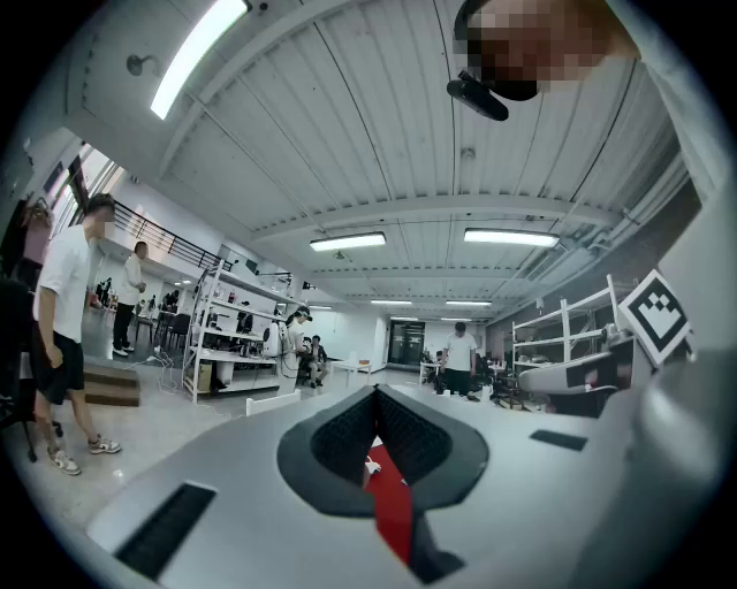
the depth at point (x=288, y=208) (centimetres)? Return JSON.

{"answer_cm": 220.6}

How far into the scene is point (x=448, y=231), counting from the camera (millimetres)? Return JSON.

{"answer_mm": 2341}

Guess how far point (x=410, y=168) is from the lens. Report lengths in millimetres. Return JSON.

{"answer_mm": 1474}

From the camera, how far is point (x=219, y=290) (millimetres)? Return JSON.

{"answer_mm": 1950}

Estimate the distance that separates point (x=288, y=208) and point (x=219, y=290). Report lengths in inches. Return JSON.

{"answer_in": 59.9}

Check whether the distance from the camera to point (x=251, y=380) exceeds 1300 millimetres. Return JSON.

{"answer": true}

